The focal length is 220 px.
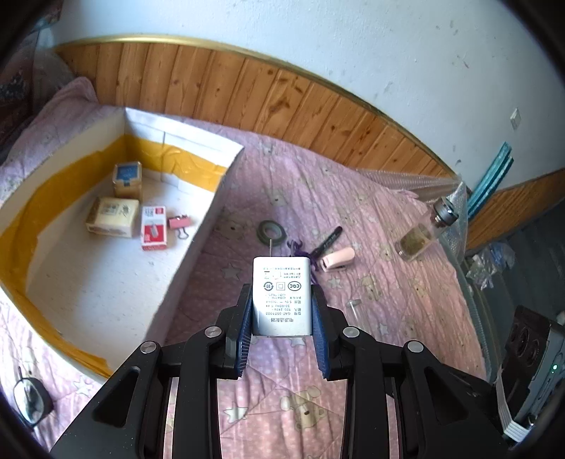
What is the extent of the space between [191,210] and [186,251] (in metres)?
0.197

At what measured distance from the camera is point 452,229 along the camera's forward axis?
77.1 centimetres

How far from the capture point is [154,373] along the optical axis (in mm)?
54

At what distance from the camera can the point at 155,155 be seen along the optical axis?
29.7 cm

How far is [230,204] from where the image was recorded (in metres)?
0.371

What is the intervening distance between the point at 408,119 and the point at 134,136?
740mm

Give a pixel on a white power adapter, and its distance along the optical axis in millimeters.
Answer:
(281, 293), 105 millimeters

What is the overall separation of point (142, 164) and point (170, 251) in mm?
175

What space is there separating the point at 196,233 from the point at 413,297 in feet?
1.541

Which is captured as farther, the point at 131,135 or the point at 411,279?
the point at 411,279

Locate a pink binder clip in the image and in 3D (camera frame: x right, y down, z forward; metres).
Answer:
(179, 222), at (-0.146, -0.017, 0.297)

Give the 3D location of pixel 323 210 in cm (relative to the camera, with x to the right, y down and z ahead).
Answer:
(9.7, -5.1, 47.3)

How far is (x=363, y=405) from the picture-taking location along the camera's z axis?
43mm

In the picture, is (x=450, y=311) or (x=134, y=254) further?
(x=450, y=311)

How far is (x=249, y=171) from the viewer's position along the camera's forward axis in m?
0.454

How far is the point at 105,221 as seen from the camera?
22.2 centimetres

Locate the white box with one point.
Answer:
(198, 244)

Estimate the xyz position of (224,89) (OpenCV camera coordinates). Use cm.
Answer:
(-14.3, -38.0, 46.7)

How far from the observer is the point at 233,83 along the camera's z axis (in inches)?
18.04

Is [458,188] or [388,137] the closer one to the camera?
[388,137]
